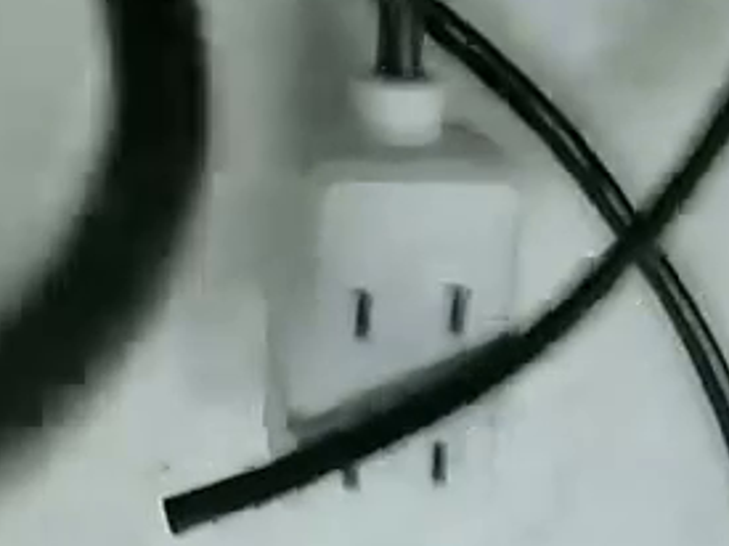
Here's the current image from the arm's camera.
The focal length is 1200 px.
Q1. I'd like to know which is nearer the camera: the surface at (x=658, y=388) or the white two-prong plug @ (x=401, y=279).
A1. The white two-prong plug @ (x=401, y=279).

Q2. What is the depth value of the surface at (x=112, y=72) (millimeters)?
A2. 164 mm.

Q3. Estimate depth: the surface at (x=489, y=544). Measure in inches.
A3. 7.8 in.

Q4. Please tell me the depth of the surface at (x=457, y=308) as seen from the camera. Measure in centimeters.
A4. 14.3 cm.

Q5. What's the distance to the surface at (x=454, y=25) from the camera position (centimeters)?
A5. 16.0 cm.

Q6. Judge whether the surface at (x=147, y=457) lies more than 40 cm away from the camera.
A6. Nope.

